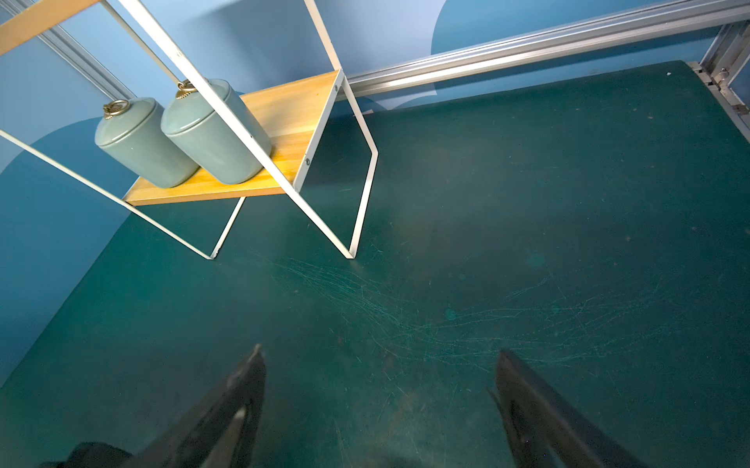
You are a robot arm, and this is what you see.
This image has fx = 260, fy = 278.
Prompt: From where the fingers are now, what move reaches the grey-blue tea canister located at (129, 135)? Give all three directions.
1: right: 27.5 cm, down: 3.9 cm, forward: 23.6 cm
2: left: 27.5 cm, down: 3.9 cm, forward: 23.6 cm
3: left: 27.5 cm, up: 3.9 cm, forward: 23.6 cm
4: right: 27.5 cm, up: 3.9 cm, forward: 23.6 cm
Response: 3

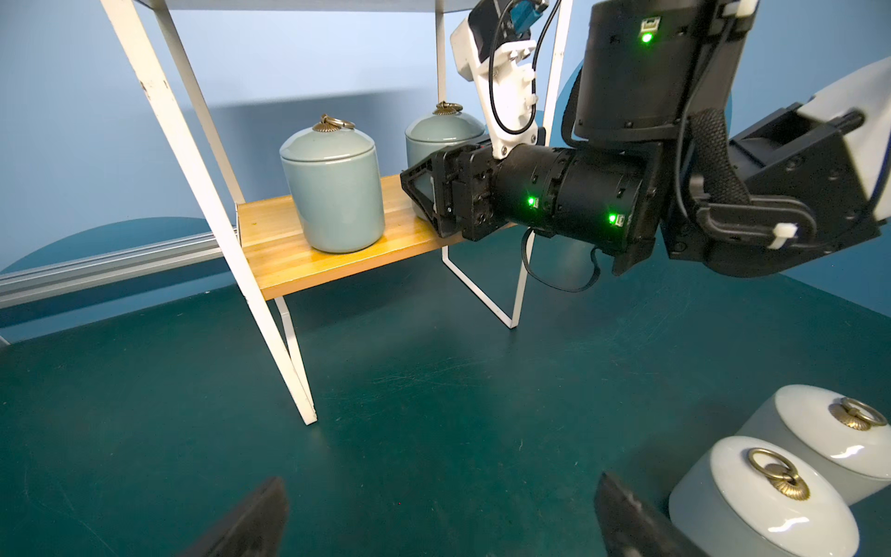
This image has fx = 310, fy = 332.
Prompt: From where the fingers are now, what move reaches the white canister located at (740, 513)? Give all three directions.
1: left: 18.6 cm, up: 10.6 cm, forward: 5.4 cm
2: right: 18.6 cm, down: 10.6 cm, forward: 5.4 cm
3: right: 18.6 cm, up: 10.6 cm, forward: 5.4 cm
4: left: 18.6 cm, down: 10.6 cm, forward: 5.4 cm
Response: 2

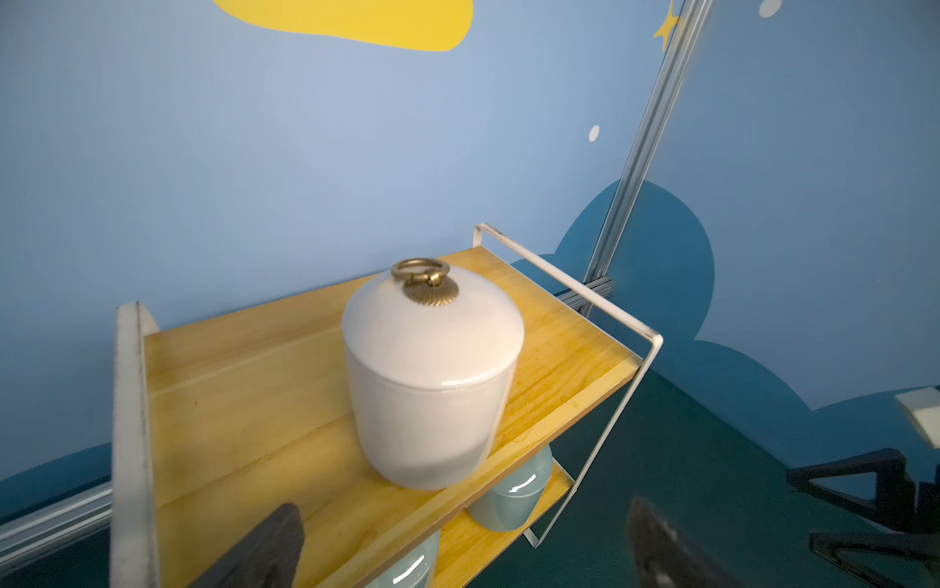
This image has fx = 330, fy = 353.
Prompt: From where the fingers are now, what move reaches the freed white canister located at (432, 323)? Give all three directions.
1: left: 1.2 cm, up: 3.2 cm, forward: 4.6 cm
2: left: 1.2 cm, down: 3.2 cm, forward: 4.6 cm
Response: 1

